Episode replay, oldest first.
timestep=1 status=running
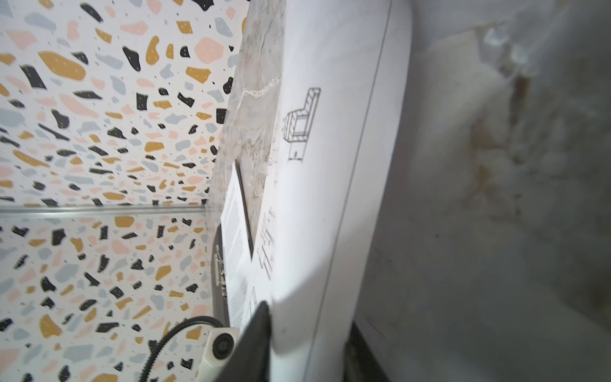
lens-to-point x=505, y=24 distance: 78 mm
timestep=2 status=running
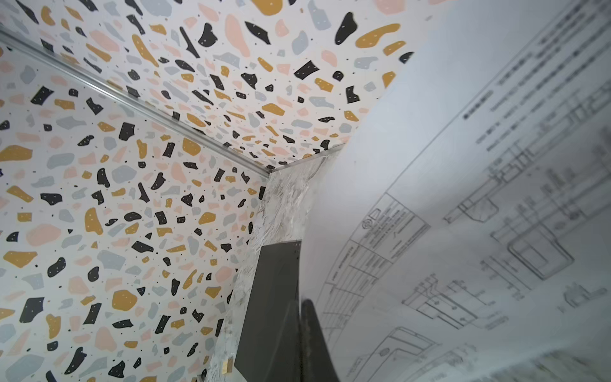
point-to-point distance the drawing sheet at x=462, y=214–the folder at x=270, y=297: 545 mm
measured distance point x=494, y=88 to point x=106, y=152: 886 mm
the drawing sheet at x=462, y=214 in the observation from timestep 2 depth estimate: 104 mm
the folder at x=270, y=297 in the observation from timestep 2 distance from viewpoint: 558 mm
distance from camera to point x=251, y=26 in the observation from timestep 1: 375 mm
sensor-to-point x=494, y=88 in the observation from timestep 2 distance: 84 mm
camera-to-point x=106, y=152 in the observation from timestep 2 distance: 655 mm
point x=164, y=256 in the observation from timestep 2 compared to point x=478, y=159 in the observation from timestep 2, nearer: point x=478, y=159 in the observation from timestep 2
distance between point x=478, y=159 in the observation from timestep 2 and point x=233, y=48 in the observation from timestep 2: 459 mm
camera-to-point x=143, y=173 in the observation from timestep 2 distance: 702 mm
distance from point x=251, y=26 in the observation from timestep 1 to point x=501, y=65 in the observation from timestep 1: 405 mm
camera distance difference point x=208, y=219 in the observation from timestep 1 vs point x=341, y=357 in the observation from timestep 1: 778 mm
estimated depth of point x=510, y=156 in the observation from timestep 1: 76 mm
